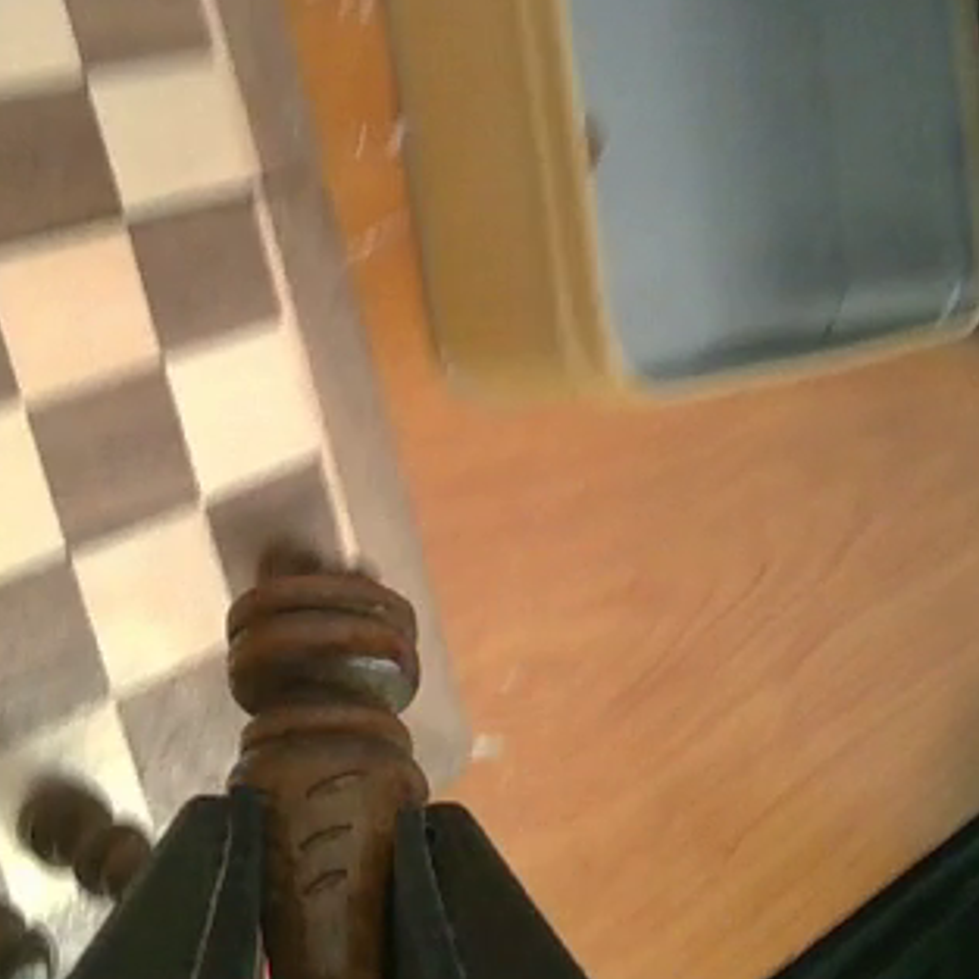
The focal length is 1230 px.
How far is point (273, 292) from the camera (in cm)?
26.1
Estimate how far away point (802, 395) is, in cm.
41.5
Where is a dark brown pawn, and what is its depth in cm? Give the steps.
Location: (76, 833)
Edge pixels: (62, 867), (104, 805)
Size in pixels = √((104 − 62)² + (867 − 805)²) = 75 px
Real size ≈ 1.3 cm
Distance = focal length × real size / size in pixels = 1230 × 1.3 / 75 = 21.3 cm
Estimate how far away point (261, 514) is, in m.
0.259
